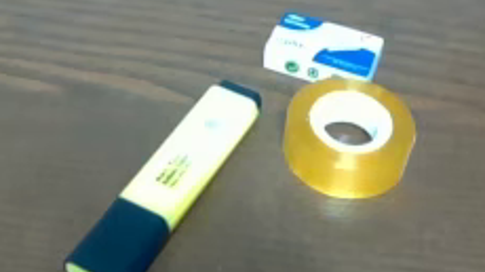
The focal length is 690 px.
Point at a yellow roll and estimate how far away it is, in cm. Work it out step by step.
Position in the image: (342, 169)
Edge pixels: (285, 130), (412, 147)
Size in pixels = √((412 - 285)² + (147 - 130)²) = 128 px
True size ≈ 5.4 cm
Distance from the camera = focal length × true size / size in pixels = 690 × 5.4 / 128 = 29.1 cm
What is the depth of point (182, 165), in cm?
27.5
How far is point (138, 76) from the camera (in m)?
0.332
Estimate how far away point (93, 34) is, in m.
0.352
